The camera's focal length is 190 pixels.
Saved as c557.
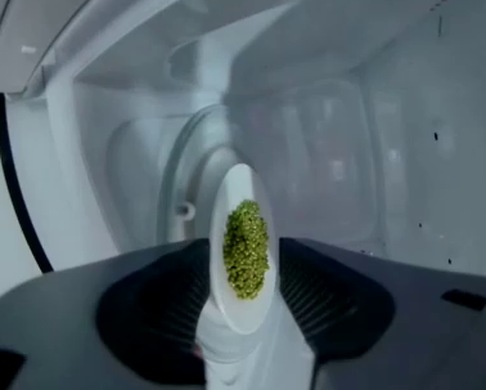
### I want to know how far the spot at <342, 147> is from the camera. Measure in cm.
24.1 cm

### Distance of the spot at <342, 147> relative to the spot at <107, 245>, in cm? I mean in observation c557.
26.9 cm

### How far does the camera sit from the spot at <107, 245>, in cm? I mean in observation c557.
8.5 cm

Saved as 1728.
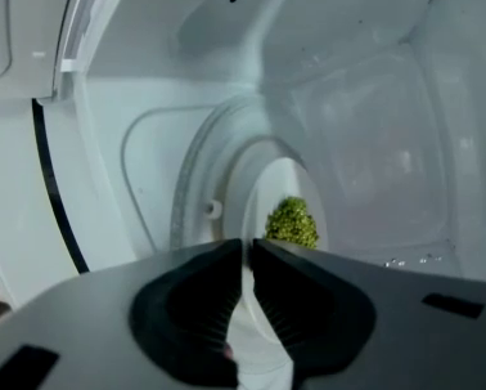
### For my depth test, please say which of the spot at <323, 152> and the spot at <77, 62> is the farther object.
the spot at <323, 152>

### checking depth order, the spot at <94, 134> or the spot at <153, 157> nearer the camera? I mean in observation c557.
the spot at <94, 134>

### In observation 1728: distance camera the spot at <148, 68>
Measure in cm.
8.1 cm

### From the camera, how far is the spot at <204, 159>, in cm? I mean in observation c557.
15.1 cm

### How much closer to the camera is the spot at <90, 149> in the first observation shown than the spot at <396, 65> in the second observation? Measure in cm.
6.8 cm

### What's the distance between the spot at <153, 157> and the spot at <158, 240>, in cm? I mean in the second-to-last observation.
4.8 cm

